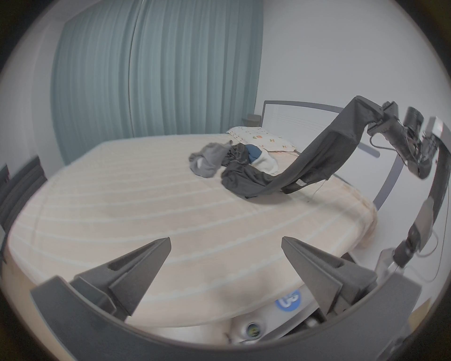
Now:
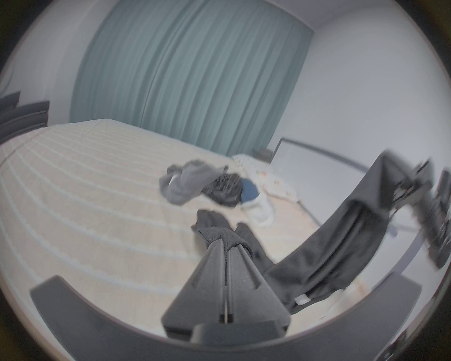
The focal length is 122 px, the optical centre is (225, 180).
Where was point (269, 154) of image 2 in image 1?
[258, 119]
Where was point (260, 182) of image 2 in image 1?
[259, 143]
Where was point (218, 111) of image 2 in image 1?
[199, 96]
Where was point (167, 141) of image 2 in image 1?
[168, 139]
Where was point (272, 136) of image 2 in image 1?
[256, 102]
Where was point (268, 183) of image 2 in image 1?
[265, 143]
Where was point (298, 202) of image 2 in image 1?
[294, 151]
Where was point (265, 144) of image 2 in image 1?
[251, 111]
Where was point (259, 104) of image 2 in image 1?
[234, 76]
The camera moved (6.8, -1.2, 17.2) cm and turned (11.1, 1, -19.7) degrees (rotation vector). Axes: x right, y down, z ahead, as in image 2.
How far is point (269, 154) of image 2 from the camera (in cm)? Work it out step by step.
In image 1: (258, 119)
Lens distortion: too large to triangulate
Estimated depth ≈ 143.6 cm
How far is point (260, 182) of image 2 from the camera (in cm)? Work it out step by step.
In image 1: (259, 143)
Lens distortion: small
Corrected for the turn = (259, 143) rotated by (-11.1, -1, 19.7) degrees = (262, 180)
Shift in x = 262 − 260 = 2 px, too small to triangulate
Estimated depth ≈ 76.4 cm
